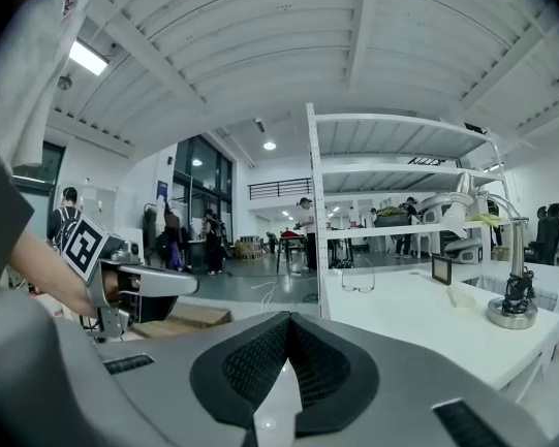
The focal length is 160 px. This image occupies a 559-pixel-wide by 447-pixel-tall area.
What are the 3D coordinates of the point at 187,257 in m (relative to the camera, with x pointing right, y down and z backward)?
(-2.305, 0.824, -3.583)

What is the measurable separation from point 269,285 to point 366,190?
6.096 ft

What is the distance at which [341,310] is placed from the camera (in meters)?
0.427

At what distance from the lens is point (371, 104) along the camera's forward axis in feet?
5.096

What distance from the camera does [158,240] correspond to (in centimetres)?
256.6

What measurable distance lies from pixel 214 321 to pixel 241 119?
248.9 centimetres

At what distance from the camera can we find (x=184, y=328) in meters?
1.321

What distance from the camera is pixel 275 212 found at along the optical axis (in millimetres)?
6403

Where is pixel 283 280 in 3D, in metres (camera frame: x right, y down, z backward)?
(0.062, 0.954, -2.517)

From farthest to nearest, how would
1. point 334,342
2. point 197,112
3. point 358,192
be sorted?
point 197,112, point 358,192, point 334,342

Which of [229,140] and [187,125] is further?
[229,140]

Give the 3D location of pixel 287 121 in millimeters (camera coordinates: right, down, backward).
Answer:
(234, -3494, -4835)

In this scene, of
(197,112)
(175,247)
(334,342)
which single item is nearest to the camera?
(334,342)

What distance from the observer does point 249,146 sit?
20.485ft

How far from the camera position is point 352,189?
4.691 ft

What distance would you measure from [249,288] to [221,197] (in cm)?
484.1

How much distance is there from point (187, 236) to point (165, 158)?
6.580ft

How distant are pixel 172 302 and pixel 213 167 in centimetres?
656.1

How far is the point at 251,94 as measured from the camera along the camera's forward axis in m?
1.671

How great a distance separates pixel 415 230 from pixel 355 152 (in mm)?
1038

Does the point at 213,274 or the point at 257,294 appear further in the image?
the point at 213,274

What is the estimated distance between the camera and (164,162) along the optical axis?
325.2 cm

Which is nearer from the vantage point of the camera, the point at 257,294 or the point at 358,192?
the point at 358,192
